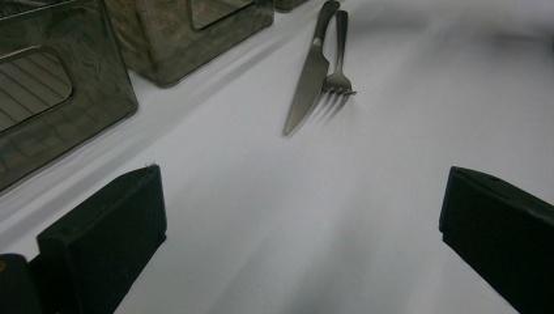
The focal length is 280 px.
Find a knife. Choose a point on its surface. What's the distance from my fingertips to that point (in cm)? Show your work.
Where the fingertips would meet: at (301, 175), depth ≈ 11.4 cm
Knife: at (316, 64), depth ≈ 25.1 cm
Ahead = object depth - fingertip depth = 25.1 - 11.4 = 13.7 cm
Right of the fingertips ≈ 2.6 cm
Down from the fingertips ≈ -8.9 cm
Total distance = √(ahead² + right² + down²) = √(13.7² + 2.6² + (-8.9)²) = 16.5 cm
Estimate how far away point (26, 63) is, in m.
0.21
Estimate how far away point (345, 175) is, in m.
0.18
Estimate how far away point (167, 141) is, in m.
0.18
